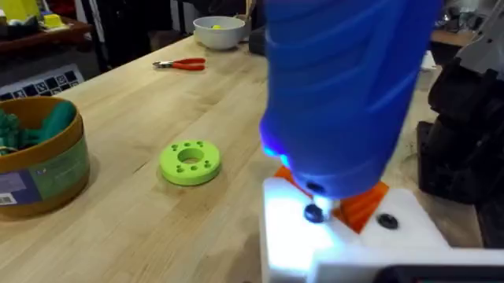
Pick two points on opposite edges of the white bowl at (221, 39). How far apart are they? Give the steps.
Actual size ≈ 14.2 cm
Edge pixels: (194, 33), (243, 33)
Size in pixels = 243 − 194 = 49 px
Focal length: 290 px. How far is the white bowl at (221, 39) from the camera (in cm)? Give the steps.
Distance = focal length × actual size / size in pixels = 290 × 14.2 / 49 = 84.0 cm
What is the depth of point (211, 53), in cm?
83.8
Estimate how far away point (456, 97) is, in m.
0.37
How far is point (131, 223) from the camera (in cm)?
34.6
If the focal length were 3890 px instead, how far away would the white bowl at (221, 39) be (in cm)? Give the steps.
Distance = focal length × actual size / size in pixels = 3890 × 14.2 / 49 = 1127.3 cm
